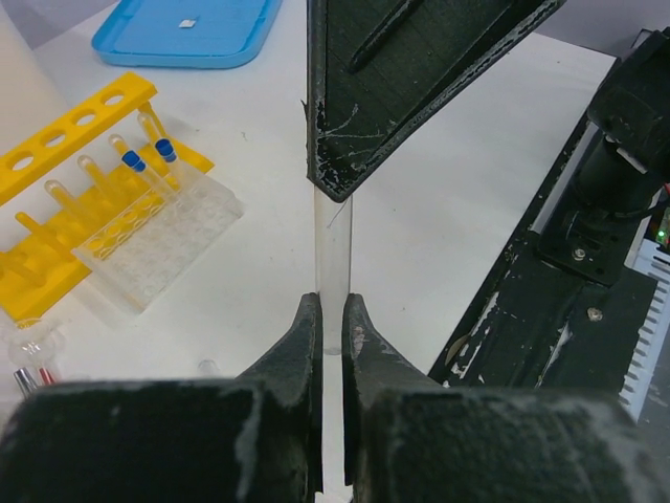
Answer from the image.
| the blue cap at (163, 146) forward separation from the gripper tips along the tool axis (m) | 0.21 |
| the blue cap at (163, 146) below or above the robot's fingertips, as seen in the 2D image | above |
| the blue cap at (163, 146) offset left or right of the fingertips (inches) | 6 left |
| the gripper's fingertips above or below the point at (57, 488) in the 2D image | above |
